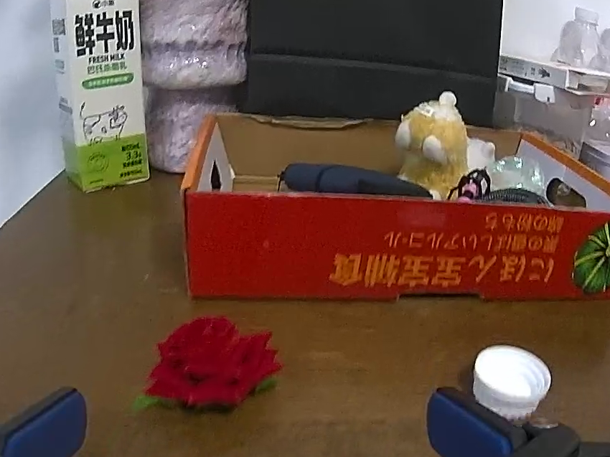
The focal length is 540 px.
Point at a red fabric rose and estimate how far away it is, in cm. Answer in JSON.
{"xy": [207, 366], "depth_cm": 22.5}
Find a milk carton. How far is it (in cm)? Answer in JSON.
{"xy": [95, 26], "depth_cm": 44.3}
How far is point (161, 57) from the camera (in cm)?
48.9
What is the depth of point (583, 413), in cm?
23.4
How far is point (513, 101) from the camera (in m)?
0.494
